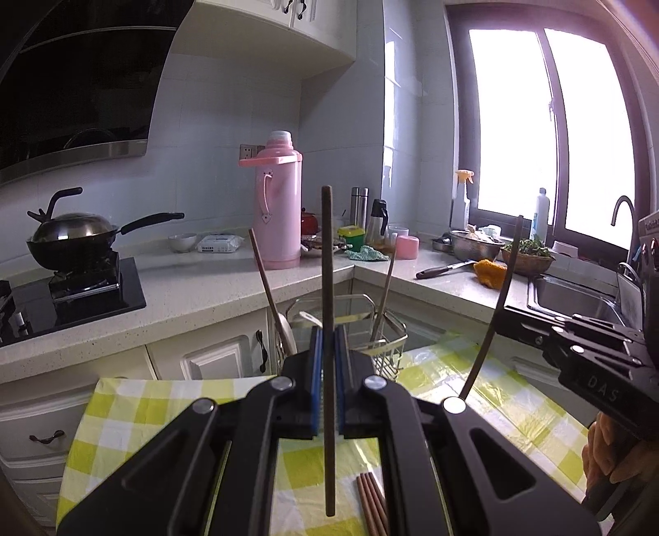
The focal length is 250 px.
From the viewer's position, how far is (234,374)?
56.2 centimetres

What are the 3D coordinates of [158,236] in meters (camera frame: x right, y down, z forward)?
(-0.673, -0.141, 0.839)

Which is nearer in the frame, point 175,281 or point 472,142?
point 175,281

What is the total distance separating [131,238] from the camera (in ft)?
2.482

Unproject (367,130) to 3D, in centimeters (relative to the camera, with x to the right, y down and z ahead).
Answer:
(15.4, -55.8, 89.2)

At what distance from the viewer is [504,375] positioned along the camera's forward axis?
404 mm

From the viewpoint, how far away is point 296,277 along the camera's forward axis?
63.2 cm

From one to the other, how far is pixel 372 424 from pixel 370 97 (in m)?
1.088

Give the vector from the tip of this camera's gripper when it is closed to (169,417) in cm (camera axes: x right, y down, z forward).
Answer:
(-24.3, 18.8, 15.6)

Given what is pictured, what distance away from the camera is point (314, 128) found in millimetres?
1084

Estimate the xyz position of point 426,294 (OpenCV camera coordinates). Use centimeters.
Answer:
(24.6, 5.7, 60.0)

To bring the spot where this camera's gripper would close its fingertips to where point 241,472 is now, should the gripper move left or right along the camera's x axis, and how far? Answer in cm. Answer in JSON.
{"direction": "left", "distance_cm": 2.0}

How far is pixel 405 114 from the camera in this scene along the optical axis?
3.057ft

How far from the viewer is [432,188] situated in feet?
3.608

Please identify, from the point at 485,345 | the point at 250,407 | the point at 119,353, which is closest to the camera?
the point at 250,407

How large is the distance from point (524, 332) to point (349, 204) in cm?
95.3

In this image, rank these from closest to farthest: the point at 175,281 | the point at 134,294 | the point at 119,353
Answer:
the point at 119,353, the point at 134,294, the point at 175,281

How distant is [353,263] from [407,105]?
0.794 m

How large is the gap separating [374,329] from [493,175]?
1.167 meters

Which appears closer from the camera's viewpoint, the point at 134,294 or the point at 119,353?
the point at 119,353

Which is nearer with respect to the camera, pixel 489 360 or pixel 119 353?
pixel 119 353

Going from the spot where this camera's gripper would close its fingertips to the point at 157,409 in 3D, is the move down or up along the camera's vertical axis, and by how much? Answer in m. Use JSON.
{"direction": "down", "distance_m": 0.185}

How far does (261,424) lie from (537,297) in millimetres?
785

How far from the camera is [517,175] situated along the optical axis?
3.046 feet

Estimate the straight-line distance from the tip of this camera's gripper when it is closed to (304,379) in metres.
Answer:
0.046

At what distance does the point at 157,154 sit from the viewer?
0.739 metres

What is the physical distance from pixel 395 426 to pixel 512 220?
4.269 ft
